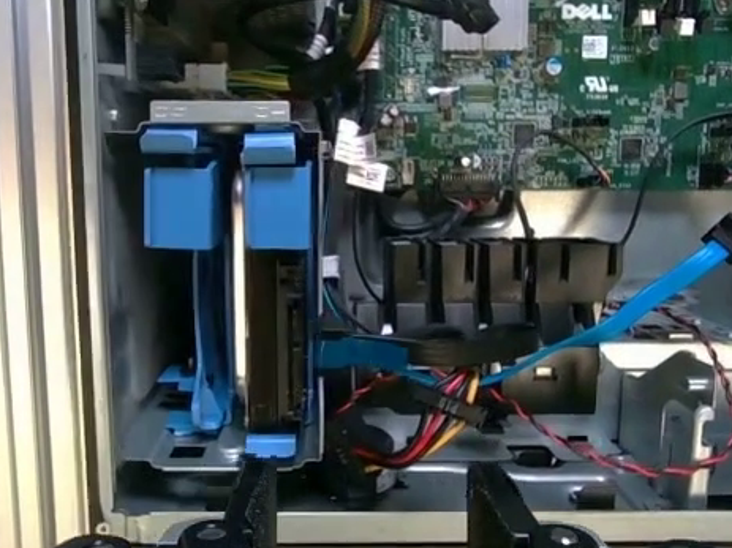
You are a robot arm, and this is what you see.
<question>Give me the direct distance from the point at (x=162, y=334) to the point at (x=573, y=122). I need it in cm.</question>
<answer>approx. 23.5 cm</answer>
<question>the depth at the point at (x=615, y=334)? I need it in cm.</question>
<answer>approx. 23.0 cm</answer>
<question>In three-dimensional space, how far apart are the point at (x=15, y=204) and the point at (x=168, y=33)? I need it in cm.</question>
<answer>approx. 18.8 cm</answer>
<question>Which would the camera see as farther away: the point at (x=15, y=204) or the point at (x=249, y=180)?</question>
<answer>the point at (x=15, y=204)</answer>
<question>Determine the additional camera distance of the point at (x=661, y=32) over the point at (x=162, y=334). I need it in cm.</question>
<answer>approx. 6.2 cm</answer>
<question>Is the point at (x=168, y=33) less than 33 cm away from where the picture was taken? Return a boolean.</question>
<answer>true</answer>
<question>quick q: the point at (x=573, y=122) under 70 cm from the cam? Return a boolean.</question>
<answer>true</answer>
